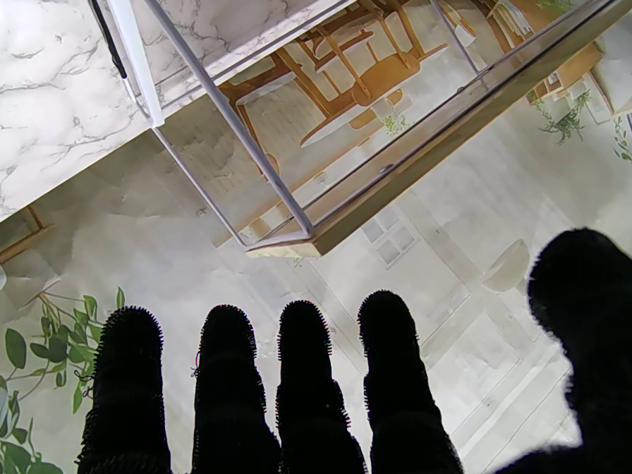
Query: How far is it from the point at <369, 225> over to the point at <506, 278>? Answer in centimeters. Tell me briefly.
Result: My estimate is 30.8 centimeters.
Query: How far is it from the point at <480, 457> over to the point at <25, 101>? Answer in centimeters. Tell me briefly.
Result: My estimate is 84.4 centimeters.
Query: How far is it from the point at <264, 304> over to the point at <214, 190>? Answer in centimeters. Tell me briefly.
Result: My estimate is 20.8 centimeters.
